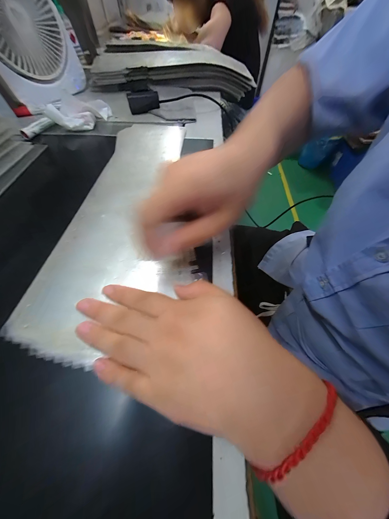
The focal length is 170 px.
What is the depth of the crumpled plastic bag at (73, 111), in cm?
34.8
